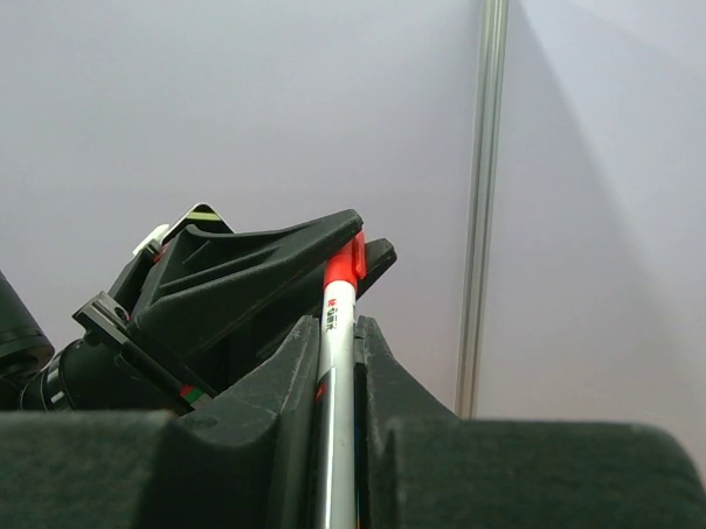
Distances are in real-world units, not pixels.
Q: How far are pixel (334, 402) and pixel (505, 287) from each other?
A: Approximately 695 millimeters
Q: Pixel (34, 187) and pixel (181, 61): distance?
A: Approximately 223 millimeters
Q: For this image, determine the depth of pixel (334, 402).
A: Approximately 103 millimeters
Q: Distance of pixel (34, 187) from camera < 300 millimeters?
A: Nope
Q: How far from pixel (601, 25) is pixel (669, 446)?
A: Approximately 769 millimeters
Q: Pixel (565, 495) — depth?
A: Approximately 31 millimeters
Q: For this image, is the camera closer to pixel (669, 446) or not, when compared with pixel (505, 287)?
A: Yep
